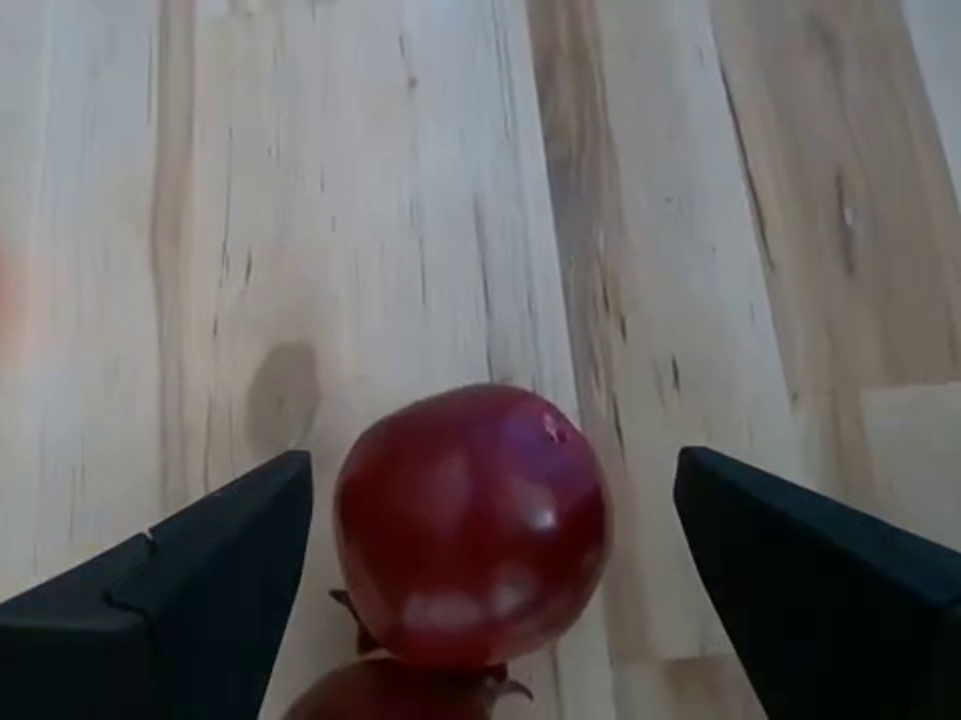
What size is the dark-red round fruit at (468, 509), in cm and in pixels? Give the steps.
Real span ≈ 4.3 cm
Edges: (440, 395), (507, 661)
Apparent span = √((507 - 440)² + (661 - 395)²) = 274 px
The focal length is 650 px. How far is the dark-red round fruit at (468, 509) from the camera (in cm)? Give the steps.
Distance from the camera = focal length · real span / apparent span = 650 · 4.3 / 274 = 10.2 cm
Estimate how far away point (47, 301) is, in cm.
16.1
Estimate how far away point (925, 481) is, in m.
0.130
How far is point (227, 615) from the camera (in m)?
0.073
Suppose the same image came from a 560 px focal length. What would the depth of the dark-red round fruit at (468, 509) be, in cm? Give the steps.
Distance from the camera = focal length · real span / apparent span = 560 · 4.3 / 274 = 8.8 cm
